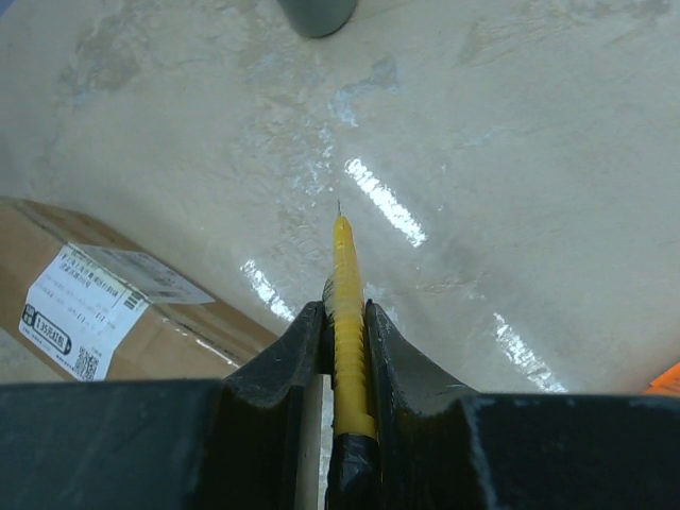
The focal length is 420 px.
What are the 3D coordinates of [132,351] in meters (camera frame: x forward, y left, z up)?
(0.231, 0.121, -0.050)

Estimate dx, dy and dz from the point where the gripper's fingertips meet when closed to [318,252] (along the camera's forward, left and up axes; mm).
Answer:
(143, 20, 24)

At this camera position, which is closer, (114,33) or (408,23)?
(408,23)

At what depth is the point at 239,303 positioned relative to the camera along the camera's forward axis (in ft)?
1.00

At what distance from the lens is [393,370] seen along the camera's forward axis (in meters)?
0.09

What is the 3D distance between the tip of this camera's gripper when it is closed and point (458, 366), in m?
0.14

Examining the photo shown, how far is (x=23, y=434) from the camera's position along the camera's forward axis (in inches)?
1.25

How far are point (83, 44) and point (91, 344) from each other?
0.994ft

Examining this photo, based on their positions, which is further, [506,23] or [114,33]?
[114,33]

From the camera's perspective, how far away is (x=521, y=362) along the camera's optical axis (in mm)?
249

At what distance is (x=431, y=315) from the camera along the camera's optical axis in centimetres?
26.7

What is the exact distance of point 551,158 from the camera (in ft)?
0.85

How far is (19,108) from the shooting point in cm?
39.4

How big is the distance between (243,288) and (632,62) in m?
0.29

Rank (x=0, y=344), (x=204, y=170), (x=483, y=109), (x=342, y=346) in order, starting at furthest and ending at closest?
1. (x=0, y=344)
2. (x=204, y=170)
3. (x=483, y=109)
4. (x=342, y=346)

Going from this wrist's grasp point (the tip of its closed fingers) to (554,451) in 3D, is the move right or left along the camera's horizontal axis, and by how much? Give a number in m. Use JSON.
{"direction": "right", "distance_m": 0.017}

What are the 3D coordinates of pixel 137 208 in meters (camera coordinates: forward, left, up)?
(0.341, 0.173, 0.043)

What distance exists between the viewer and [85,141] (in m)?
0.37

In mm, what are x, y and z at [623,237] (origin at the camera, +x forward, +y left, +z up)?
(242, -161, 14)

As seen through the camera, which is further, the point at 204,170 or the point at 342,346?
the point at 204,170

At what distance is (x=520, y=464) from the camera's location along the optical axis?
0.03 metres

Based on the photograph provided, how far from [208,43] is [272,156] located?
12.2 centimetres

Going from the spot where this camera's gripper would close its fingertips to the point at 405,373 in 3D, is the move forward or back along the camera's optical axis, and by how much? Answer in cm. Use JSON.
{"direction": "back", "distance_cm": 6.5}

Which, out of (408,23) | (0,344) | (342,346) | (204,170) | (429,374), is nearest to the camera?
(429,374)

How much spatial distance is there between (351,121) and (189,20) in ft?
0.59

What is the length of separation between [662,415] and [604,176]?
10.24 inches

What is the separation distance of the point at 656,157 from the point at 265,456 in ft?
0.93
